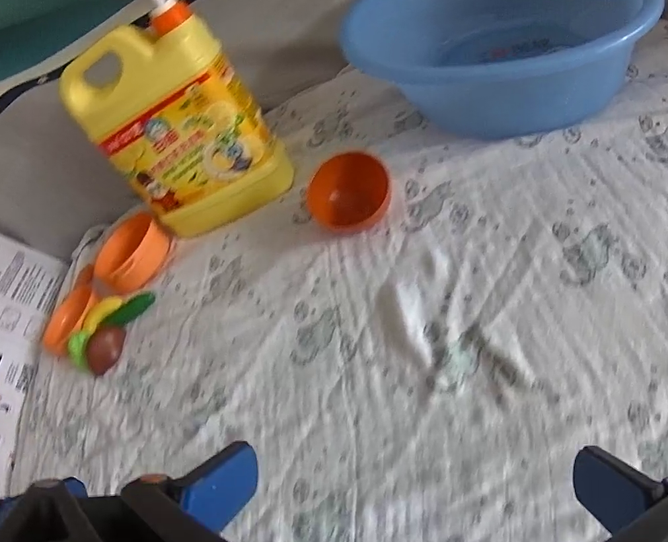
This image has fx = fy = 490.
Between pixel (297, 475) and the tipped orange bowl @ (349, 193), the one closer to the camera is pixel (297, 475).
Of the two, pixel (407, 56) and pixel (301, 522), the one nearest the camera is pixel (301, 522).
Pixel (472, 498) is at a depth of 21.7cm.
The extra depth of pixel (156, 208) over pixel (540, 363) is 23.8cm.
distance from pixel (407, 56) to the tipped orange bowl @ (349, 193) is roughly 16.9cm
